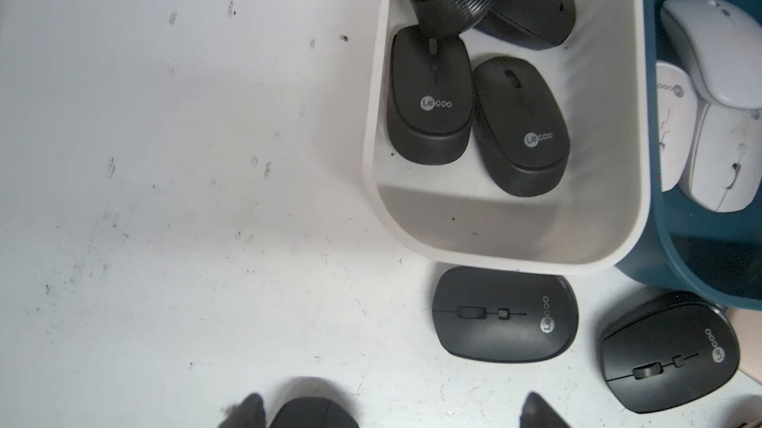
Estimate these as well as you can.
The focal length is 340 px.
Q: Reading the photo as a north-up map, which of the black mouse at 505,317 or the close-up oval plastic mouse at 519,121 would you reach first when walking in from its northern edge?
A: the close-up oval plastic mouse
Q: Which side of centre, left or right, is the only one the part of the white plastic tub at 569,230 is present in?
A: right
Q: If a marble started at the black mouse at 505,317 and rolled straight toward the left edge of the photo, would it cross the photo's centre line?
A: yes
